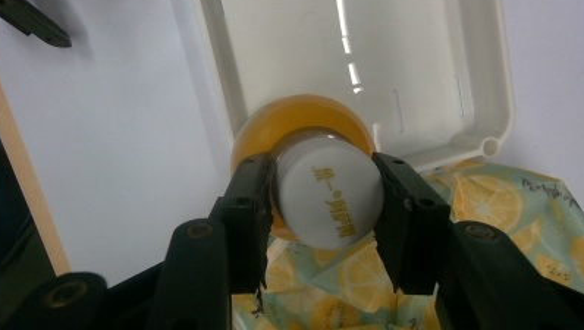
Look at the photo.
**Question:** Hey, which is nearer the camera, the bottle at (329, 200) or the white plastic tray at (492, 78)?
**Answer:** the bottle

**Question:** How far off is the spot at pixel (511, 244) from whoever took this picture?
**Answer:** 67 millimetres

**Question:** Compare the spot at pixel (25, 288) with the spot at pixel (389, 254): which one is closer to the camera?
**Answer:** the spot at pixel (389, 254)

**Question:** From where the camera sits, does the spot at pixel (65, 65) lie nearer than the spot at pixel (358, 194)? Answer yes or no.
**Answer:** no

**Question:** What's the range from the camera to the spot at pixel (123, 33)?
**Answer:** 224 millimetres

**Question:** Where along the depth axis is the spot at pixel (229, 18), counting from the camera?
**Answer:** 231 millimetres

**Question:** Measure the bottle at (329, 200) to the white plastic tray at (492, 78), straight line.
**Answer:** 219 millimetres

